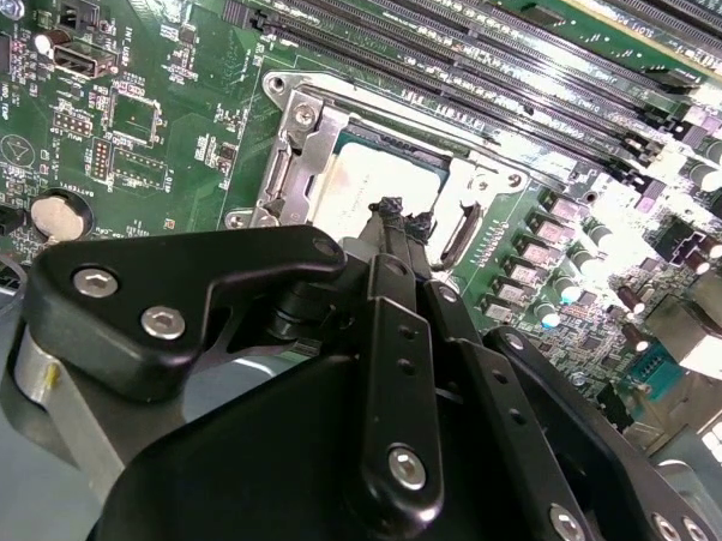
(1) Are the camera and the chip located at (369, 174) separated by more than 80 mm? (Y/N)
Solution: Y.
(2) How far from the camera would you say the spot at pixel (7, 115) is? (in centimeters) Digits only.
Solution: 16.9
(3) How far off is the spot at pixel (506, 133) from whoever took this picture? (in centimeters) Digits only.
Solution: 17.1
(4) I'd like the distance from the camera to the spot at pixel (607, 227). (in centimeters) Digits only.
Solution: 18.9
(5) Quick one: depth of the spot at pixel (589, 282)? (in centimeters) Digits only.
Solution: 20.5
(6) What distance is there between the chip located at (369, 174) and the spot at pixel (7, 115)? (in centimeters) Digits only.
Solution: 13.3
